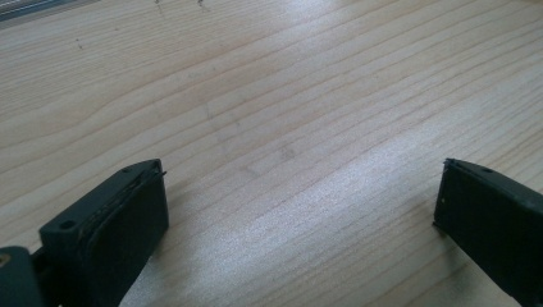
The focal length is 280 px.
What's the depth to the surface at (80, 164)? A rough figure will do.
About 4 inches.
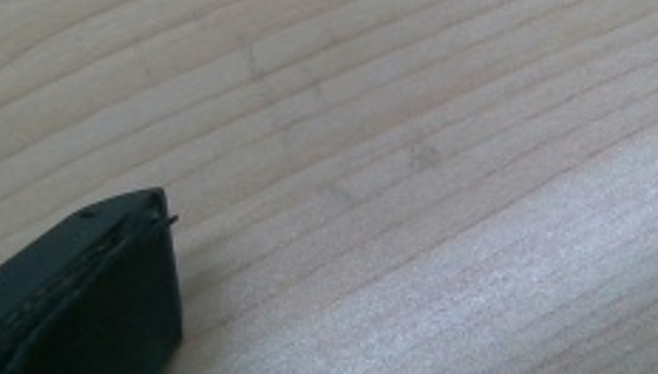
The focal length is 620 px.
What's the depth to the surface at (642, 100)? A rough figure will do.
About 4 inches.
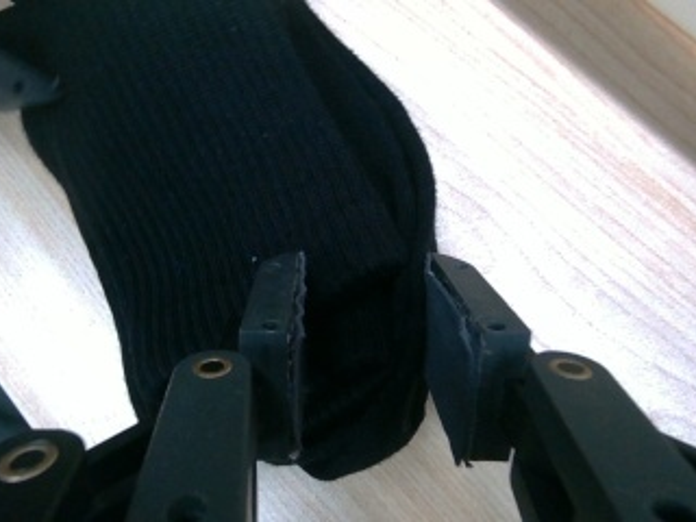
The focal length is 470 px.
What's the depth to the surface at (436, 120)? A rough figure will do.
About 5 inches.
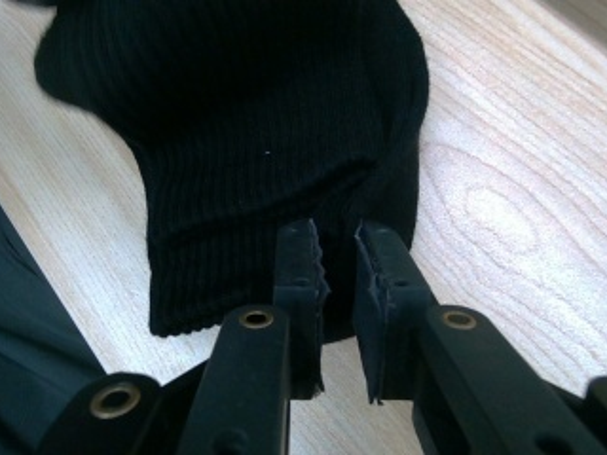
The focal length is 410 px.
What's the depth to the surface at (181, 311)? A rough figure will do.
About 4 inches.
